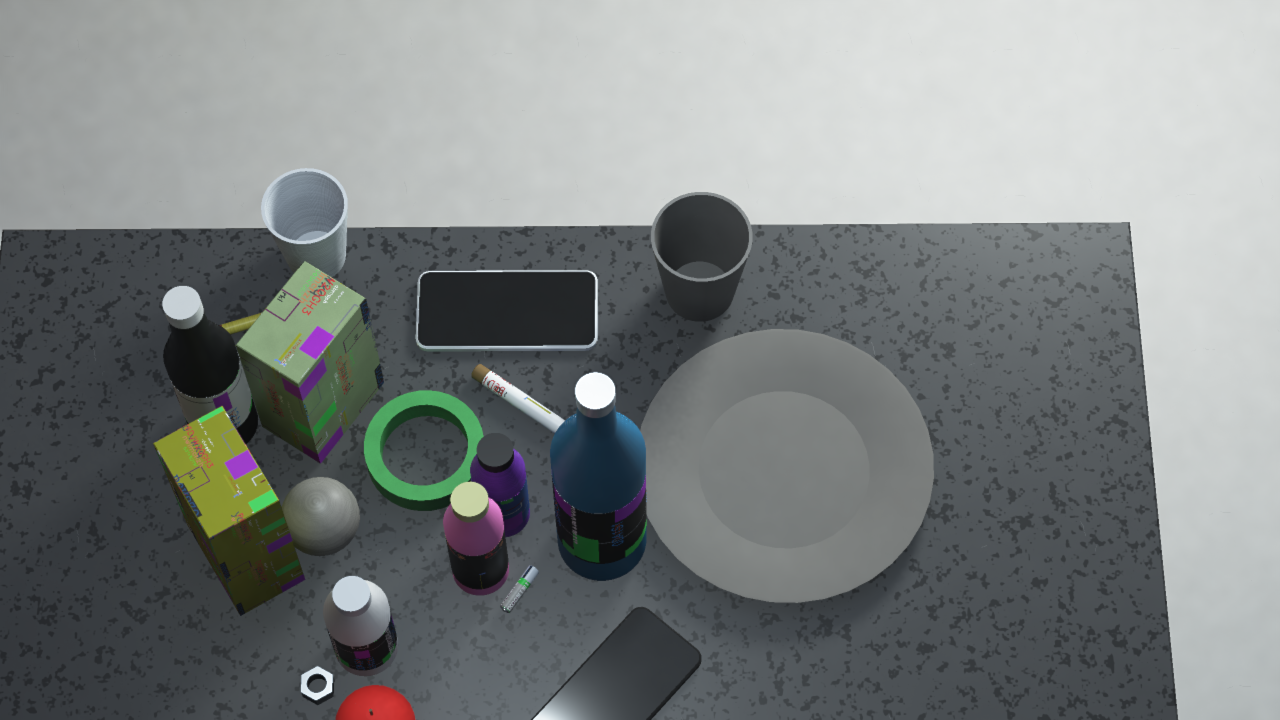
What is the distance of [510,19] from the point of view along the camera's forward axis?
3226mm

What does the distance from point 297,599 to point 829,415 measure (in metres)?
0.485

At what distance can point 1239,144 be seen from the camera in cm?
314.6

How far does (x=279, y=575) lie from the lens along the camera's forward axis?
220.5 centimetres

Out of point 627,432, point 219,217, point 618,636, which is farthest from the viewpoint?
point 219,217

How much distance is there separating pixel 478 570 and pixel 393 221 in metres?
0.994

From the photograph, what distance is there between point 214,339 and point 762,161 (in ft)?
3.689

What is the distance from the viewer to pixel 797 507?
2266 millimetres

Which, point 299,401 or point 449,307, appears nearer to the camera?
point 299,401

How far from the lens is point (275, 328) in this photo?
2.163 metres

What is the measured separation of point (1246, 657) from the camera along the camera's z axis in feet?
9.412

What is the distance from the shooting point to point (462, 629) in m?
2.224

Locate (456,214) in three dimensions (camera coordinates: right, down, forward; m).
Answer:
(-0.216, -0.171, 3.109)

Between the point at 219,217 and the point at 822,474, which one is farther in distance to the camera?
the point at 219,217

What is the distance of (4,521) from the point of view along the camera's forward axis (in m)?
2.268

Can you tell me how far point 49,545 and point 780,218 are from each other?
3.698 ft

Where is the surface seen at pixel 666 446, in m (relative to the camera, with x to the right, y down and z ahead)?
(0.023, 0.075, 2.282)
